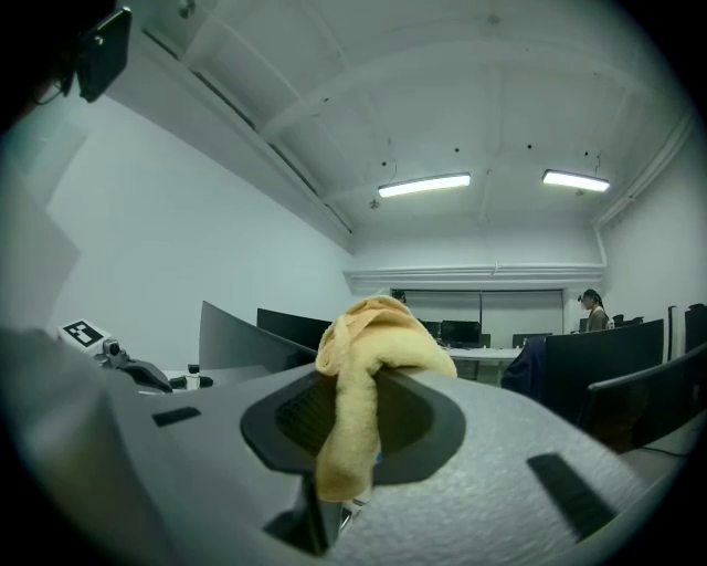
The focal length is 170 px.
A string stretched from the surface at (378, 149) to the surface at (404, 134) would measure 1.5 ft.
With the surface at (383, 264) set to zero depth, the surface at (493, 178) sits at -5.4 ft.
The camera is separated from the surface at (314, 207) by 9.8 ft.
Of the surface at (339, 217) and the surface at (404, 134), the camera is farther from the surface at (339, 217).
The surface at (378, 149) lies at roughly 6.7 ft from the camera.
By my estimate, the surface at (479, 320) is 8.7 ft from the camera.
